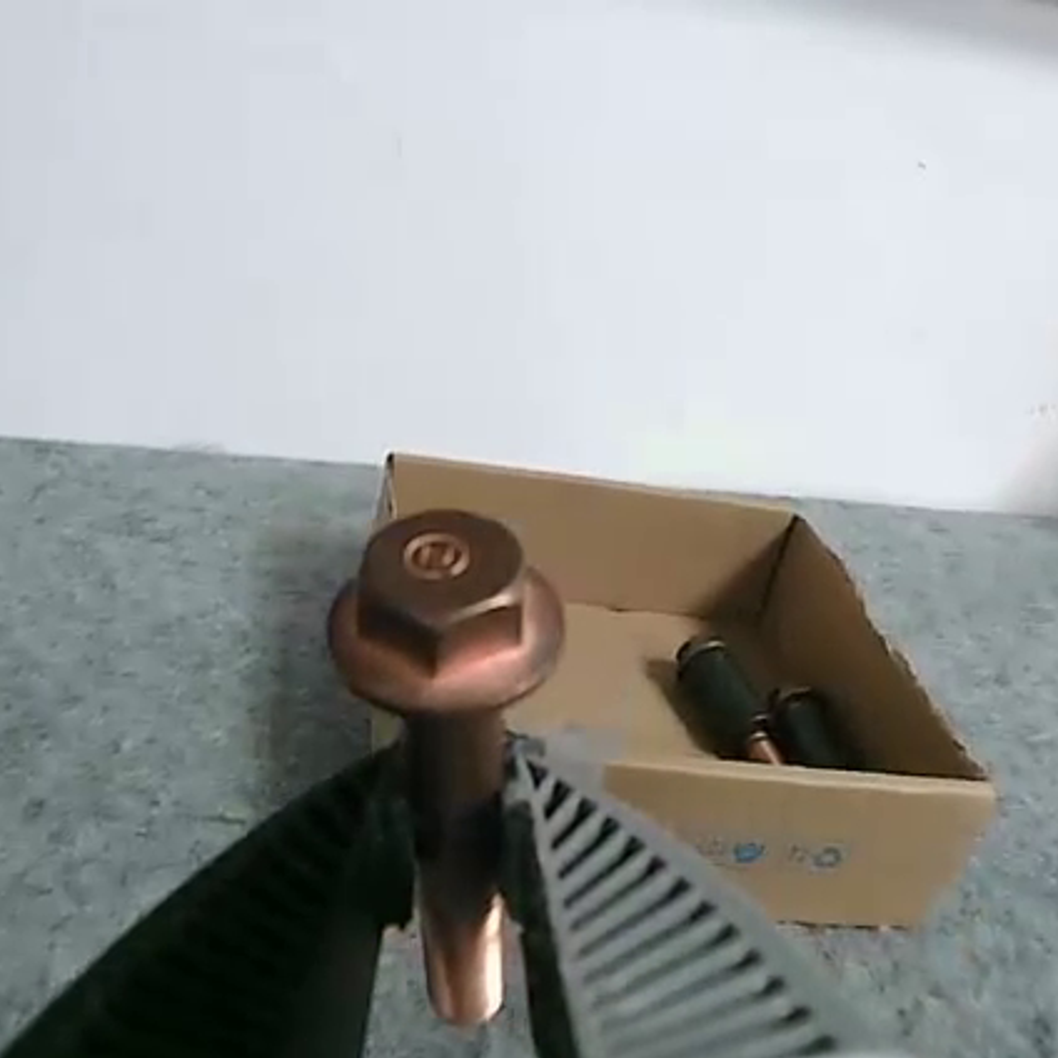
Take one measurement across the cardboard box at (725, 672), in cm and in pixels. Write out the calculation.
True size ≈ 19.8 cm
Edge pixels: (434, 459), (968, 849)
Apparent size = √((968 − 434)² + (849 − 459)²) = 661 px
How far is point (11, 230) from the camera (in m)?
0.40
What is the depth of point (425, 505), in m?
0.38
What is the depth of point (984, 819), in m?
0.28
